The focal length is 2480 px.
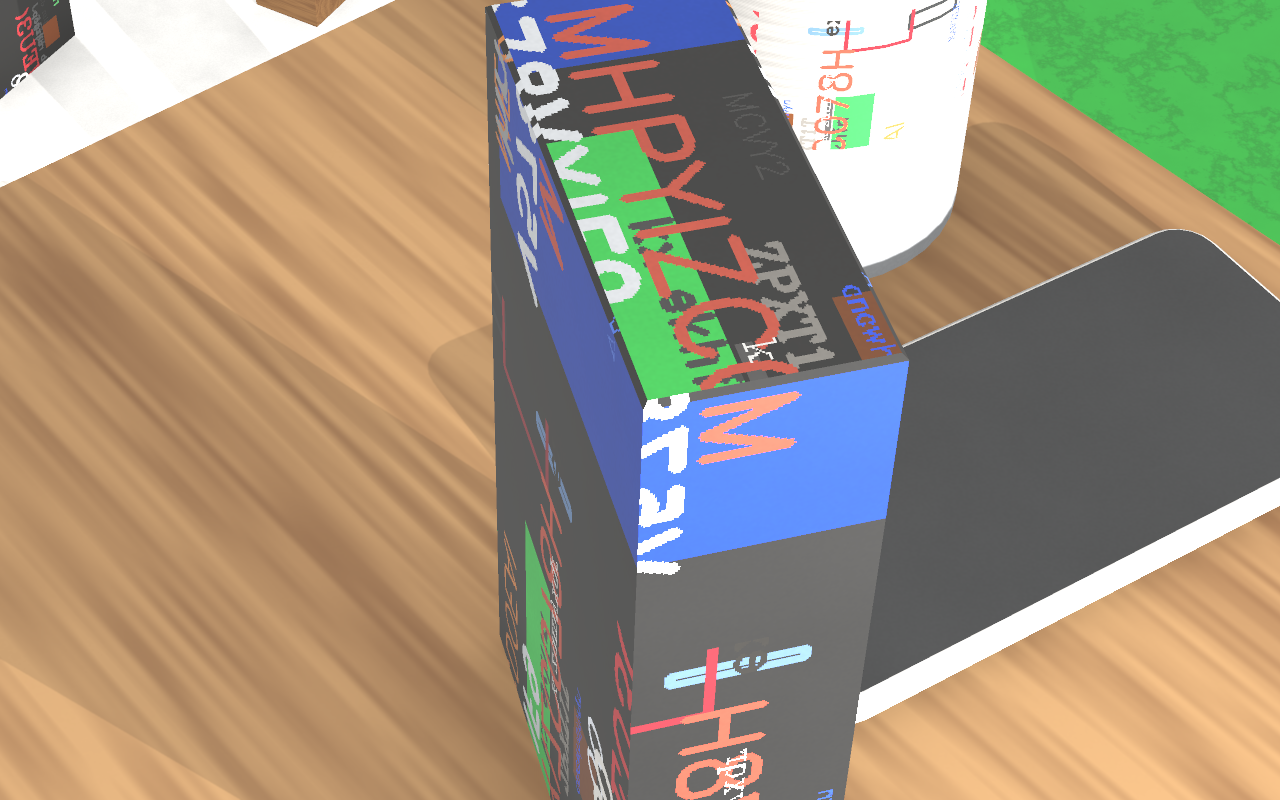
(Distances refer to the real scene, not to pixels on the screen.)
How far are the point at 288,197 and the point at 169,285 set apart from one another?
0.038 metres

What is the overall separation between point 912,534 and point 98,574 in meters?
0.161

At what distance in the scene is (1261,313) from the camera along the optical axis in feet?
1.760

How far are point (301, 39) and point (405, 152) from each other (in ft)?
2.154

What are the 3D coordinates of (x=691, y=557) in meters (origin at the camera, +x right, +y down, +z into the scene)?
(0.007, 0.021, 0.338)

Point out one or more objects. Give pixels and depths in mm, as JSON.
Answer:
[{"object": "phone", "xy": [1070, 452], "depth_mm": 507}]

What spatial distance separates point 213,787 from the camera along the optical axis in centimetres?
45.4

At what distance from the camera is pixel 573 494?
37.3 centimetres

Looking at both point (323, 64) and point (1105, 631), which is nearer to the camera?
point (1105, 631)

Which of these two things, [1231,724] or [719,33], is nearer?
[719,33]

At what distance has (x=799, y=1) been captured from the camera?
49.4cm

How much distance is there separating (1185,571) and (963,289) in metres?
0.089

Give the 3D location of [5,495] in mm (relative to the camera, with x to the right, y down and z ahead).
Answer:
(-128, 19, 502)

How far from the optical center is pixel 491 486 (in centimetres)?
50.7

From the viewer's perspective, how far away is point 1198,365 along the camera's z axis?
525 mm

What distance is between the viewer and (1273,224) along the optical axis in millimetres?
2278

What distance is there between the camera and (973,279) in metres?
0.554
